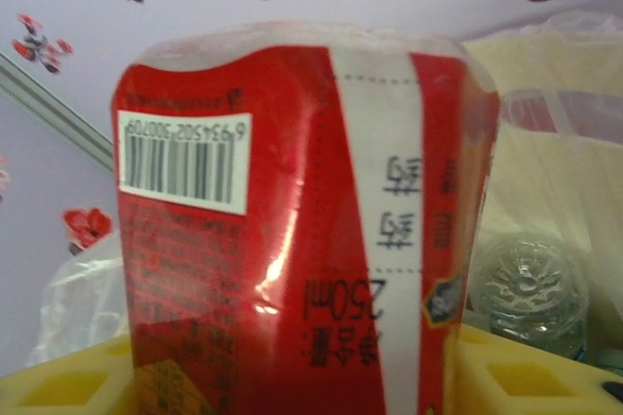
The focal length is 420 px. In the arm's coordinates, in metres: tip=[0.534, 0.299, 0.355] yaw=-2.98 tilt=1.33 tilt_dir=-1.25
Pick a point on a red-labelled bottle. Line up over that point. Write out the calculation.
Red-labelled bottle: pixel (293, 246)
Going straight down, the gripper lands at: (294, 344)
Gap right in the picture: about 0.026 m
Gap up in the picture: about -0.011 m (as if seen from straight overhead; perspective puts the point's pixel above the landing spot)
Picture right, in the arm's axes = (cos(yaw), sin(yaw)) = (cos(-2.98), sin(-2.98)) = (-0.987, -0.161)
Picture up, in the arm's axes = (-sin(yaw), cos(yaw)) = (0.161, -0.987)
Move = gap right * picture right + gap up * picture up = 0.026 * (-0.987, -0.161) + (-0.011) * (0.161, -0.987) = (-0.027, 0.007) m
New position = tip + move = (0.534, 0.299) + (-0.027, 0.007) = (0.507, 0.306) m
Distance to move = sqrt((-0.027)^2 + 0.007^2) = 0.028 m
Lined up already (within 0.02 m)? 0.028 >= 0.02, so no
